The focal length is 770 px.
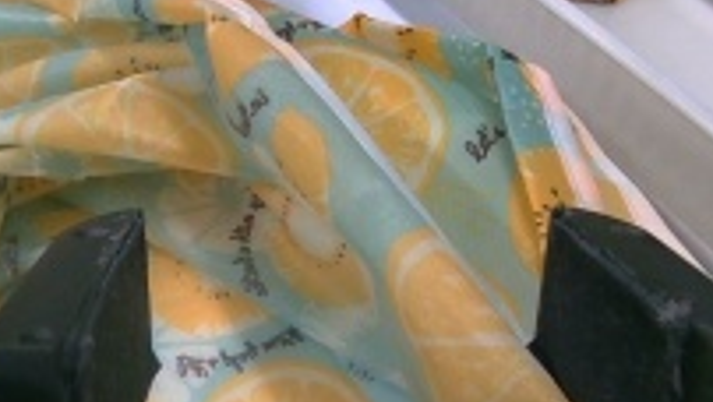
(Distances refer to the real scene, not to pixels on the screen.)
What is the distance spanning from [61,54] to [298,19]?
0.070m

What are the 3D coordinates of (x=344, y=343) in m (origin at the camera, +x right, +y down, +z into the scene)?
(-0.003, 0.037, 0.195)

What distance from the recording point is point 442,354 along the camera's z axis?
10.4 cm

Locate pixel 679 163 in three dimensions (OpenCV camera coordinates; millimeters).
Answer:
(77, -9, 190)

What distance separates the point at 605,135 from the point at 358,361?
91 mm

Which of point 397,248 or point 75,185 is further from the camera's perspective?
point 75,185

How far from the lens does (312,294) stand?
0.201 metres

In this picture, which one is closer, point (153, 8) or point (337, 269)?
point (153, 8)

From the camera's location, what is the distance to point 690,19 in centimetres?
24.7

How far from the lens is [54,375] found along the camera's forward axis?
68 millimetres

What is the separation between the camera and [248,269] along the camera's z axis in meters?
0.206

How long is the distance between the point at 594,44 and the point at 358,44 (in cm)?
5.9

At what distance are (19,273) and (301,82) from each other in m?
0.128

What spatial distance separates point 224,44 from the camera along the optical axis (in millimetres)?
145

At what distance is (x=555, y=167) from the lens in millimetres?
170

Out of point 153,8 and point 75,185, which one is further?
point 75,185

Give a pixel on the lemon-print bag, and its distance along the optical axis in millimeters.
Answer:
(262, 262), 207 millimeters

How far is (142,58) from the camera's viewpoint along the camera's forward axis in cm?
20.1
